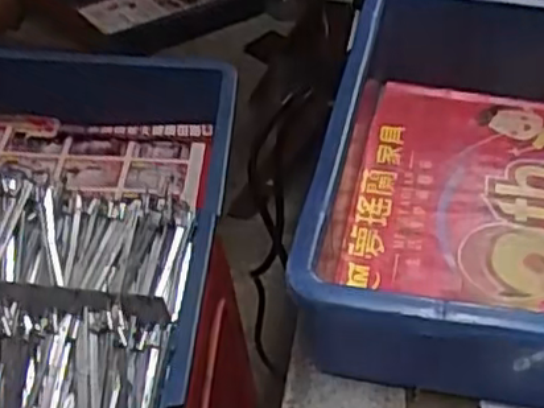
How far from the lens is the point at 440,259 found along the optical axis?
44.6 centimetres

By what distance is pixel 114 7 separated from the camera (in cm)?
171.7

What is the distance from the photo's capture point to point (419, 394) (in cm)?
38.9

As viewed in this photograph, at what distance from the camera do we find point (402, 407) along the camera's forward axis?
15.16 inches

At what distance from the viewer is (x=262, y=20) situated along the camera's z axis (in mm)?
1731

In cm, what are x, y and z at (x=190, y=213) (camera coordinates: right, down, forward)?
(-5.8, 0.9, 59.8)

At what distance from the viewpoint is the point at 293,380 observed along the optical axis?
1.285 feet

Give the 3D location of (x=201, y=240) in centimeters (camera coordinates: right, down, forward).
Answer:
(-5.1, 2.9, 60.4)

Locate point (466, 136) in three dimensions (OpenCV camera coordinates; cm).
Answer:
(12.8, -4.3, 53.3)

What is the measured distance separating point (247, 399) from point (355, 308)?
54.5cm

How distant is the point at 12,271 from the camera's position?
57.7cm

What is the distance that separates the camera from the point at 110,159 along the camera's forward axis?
0.768m

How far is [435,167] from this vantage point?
20.01 inches
